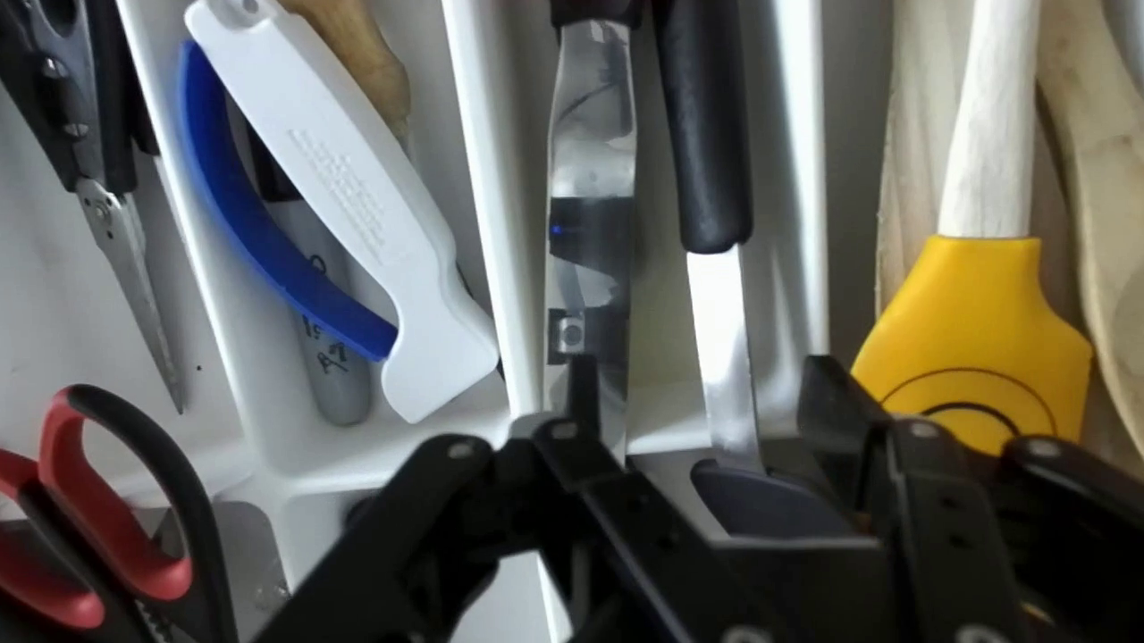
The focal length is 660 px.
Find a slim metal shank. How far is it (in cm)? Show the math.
Pixel: (721, 331)
Opposite edges: (713, 255), (730, 449)
Size in pixels = √((730 - 713)² + (449 - 255)²) = 195 px
Real size ≈ 6.1 cm
Distance from the camera = focal length × real size / size in pixels = 660 × 6.1 / 195 = 20.6 cm
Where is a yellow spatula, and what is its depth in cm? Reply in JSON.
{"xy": [974, 349], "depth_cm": 16.7}
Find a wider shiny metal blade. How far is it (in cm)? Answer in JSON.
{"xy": [593, 135], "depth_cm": 20.5}
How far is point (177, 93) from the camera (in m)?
0.197
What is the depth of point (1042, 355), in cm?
16.5
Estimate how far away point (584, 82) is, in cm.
20.3
